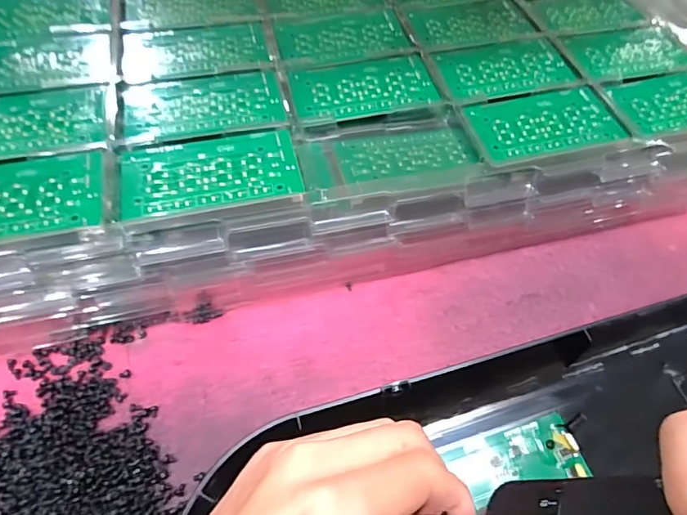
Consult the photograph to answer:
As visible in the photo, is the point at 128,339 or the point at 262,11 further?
the point at 262,11

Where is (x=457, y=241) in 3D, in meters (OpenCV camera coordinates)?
(0.085, -0.012, 0.353)

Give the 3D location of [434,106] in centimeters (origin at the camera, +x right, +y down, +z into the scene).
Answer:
(6.9, -11.3, 35.8)

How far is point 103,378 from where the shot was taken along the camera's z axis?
30.0 centimetres

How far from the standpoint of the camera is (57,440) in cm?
27.3

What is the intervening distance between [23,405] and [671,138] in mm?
446

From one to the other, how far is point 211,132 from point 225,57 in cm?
8.6

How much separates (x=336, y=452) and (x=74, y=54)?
14.06 inches

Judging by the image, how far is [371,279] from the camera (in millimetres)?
344

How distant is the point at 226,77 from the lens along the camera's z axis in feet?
1.201

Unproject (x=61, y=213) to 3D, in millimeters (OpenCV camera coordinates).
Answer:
(-158, -25, 282)

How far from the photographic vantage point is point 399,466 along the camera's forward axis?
175mm

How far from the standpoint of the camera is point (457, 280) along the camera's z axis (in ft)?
1.132

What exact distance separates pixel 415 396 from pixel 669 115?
28.5 centimetres

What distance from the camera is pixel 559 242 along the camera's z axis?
0.367m

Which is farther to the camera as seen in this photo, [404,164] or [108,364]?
[404,164]

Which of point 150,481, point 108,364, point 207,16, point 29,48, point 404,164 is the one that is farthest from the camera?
point 207,16

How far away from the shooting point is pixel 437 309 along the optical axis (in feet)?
1.091

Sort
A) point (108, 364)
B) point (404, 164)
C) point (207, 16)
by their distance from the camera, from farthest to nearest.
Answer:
1. point (207, 16)
2. point (404, 164)
3. point (108, 364)

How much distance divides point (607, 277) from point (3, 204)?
395mm

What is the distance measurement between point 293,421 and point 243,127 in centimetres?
19.8

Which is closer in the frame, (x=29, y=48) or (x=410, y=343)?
(x=410, y=343)

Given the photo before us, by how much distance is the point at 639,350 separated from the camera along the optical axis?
30.9 centimetres
